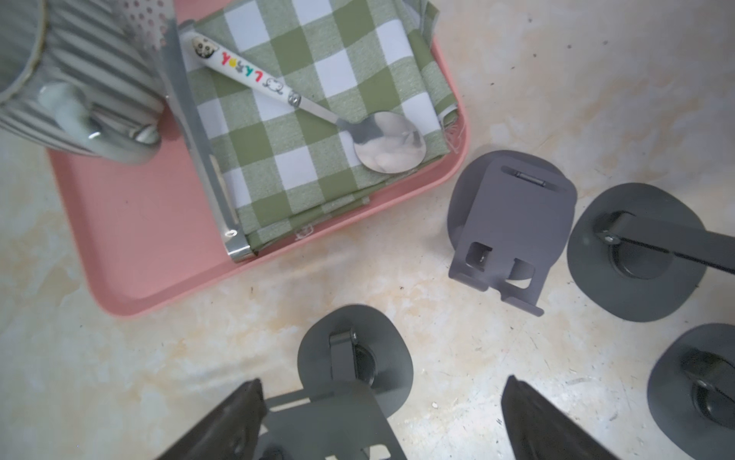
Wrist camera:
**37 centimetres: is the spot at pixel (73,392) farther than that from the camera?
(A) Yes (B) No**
B

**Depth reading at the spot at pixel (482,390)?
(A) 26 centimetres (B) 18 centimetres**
B

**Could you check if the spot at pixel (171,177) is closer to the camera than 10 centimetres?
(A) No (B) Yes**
A

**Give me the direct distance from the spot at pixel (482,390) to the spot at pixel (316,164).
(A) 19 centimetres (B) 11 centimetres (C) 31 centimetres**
A

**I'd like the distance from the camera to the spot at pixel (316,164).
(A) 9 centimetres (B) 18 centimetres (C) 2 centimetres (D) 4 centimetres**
B

